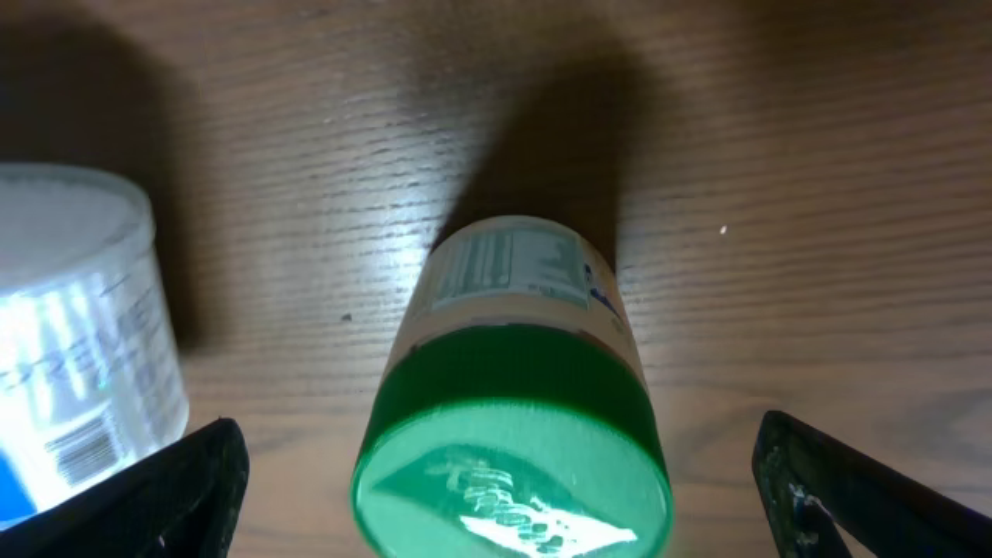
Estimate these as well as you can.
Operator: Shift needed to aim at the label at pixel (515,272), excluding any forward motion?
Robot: 6 mm to the right and 21 mm up
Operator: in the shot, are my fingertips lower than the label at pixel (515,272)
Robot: yes
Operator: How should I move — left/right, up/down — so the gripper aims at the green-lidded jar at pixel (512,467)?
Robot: 4 mm to the right and 1 mm down
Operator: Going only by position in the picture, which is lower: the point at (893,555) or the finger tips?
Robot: the point at (893,555)
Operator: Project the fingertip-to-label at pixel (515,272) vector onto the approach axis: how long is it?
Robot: 41 mm
